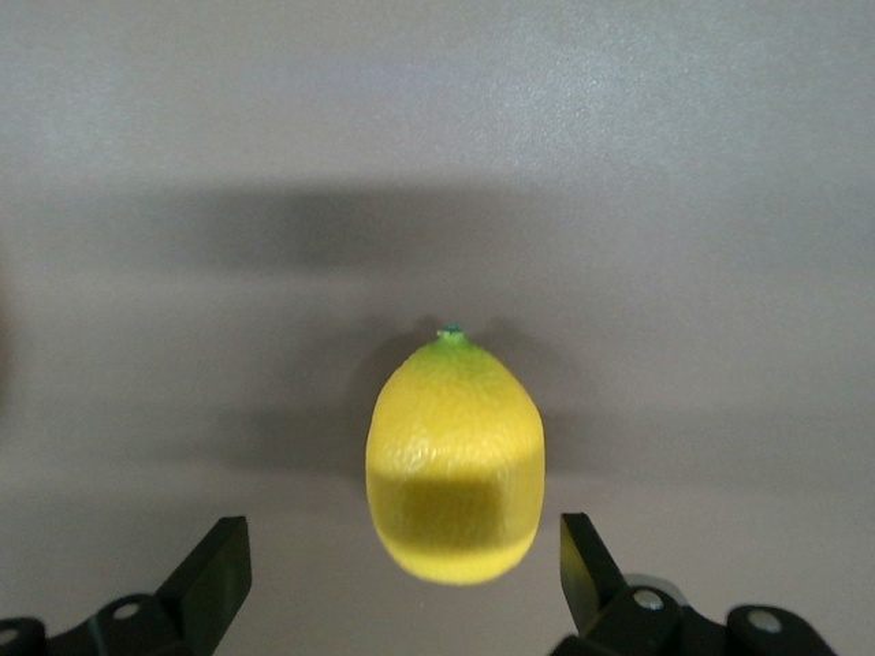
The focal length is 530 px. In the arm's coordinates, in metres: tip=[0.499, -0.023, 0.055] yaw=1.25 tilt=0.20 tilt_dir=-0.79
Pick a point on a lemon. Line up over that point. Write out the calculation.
Lemon: pixel (454, 457)
Where the gripper would land: (406, 517)
Offset right in the image ≈ 0.015 m
Offset up in the image ≈ 0.021 m
Image right, in the arm's axes = (cos(yaw), sin(yaw)) = (cos(1.25), sin(1.25)) = (0.315, 0.949)
Image up, in the arm's axes = (-sin(yaw), cos(yaw)) = (-0.949, 0.315)
Move = offset right × image right + offset up × image up = 0.015 × (0.315, 0.949) + 0.021 × (-0.949, 0.315) = (-0.015, 0.021) m
New position = tip + move = (0.499, -0.023) + (-0.015, 0.021) = (0.484, -0.002) m
Length of the move = √((-0.015)² + 0.021²) = 0.026 m
Lined up before the move (within 0.02 m)? 0.026 ≥ 0.02, so no
